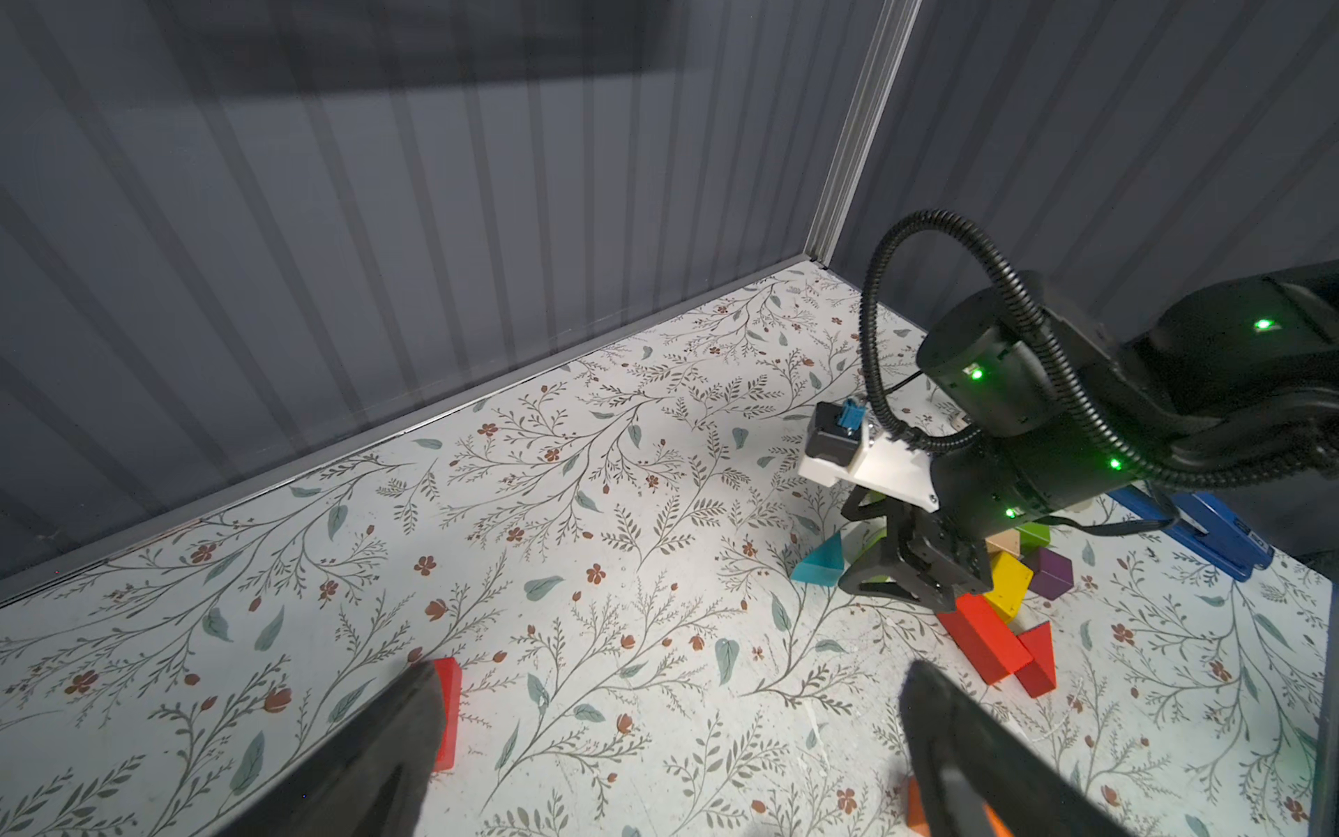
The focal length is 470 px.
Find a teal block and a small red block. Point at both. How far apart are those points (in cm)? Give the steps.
Teal block: at (820, 568), depth ≈ 40.6 cm
Small red block: at (997, 655), depth ≈ 37.0 cm
Gap across the image ≈ 14.0 cm
Depth gap = 40.6 - 37.0 = 3.6 cm
Total distance = √(gap across the image² + depth gap²) = √(14.0² + 3.6²) = 14.5 cm
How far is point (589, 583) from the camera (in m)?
0.401
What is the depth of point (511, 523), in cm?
43.0
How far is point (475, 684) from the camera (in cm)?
34.2
